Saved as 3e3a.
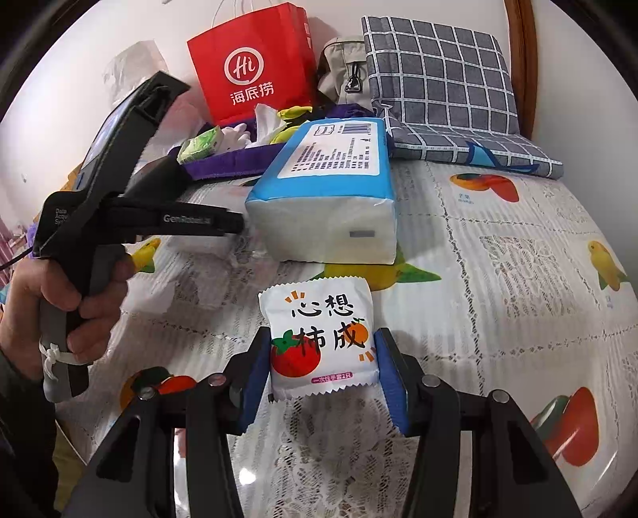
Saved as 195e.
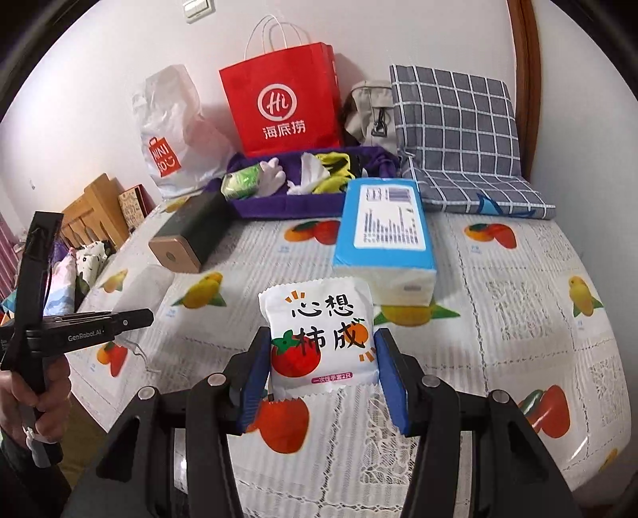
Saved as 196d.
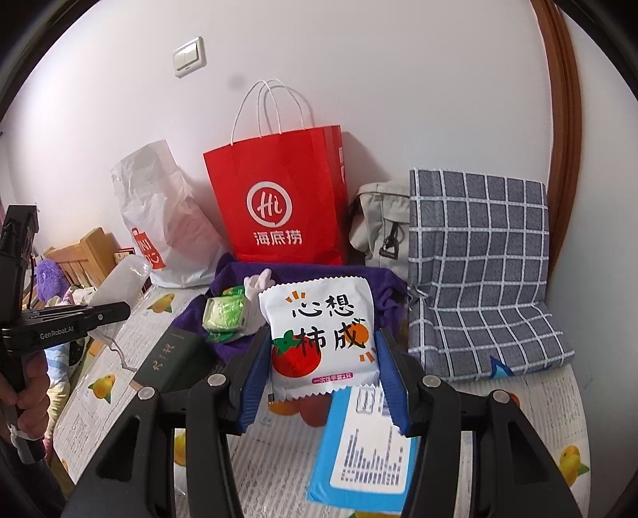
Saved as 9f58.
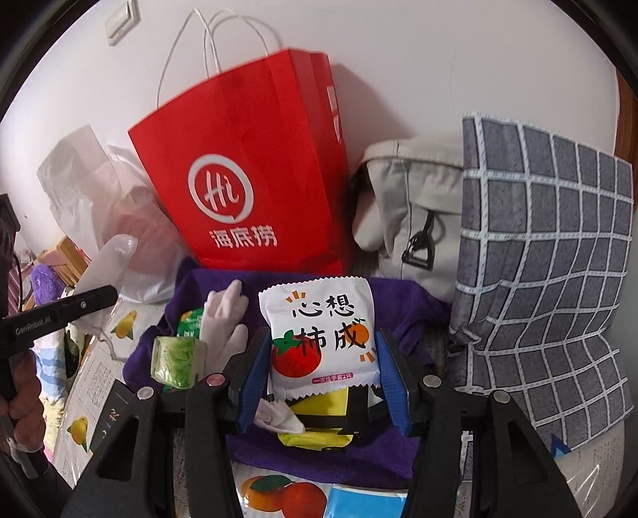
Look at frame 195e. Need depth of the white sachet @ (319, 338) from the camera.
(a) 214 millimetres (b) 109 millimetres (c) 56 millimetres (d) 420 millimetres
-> (b) 109 millimetres
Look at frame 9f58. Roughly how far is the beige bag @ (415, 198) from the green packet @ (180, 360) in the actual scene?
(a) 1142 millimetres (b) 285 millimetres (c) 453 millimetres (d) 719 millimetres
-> (b) 285 millimetres
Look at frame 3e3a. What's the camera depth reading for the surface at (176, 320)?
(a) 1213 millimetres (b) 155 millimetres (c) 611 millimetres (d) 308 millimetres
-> (b) 155 millimetres
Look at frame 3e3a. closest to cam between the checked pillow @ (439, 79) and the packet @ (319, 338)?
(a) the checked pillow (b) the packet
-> (b) the packet
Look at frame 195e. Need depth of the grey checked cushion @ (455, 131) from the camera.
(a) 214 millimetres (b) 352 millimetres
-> (b) 352 millimetres
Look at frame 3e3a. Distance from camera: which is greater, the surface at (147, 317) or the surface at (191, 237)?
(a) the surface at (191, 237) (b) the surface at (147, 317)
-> (a) the surface at (191, 237)
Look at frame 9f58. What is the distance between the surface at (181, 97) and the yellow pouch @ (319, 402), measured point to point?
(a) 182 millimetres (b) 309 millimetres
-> (b) 309 millimetres
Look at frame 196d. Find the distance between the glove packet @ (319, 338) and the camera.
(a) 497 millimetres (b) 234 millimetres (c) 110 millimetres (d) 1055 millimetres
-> (c) 110 millimetres
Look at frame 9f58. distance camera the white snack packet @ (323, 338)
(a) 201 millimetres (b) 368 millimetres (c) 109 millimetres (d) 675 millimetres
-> (c) 109 millimetres
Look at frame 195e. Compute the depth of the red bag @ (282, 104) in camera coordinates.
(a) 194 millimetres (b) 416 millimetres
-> (b) 416 millimetres
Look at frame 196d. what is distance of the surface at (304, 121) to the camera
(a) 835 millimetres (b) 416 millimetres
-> (b) 416 millimetres
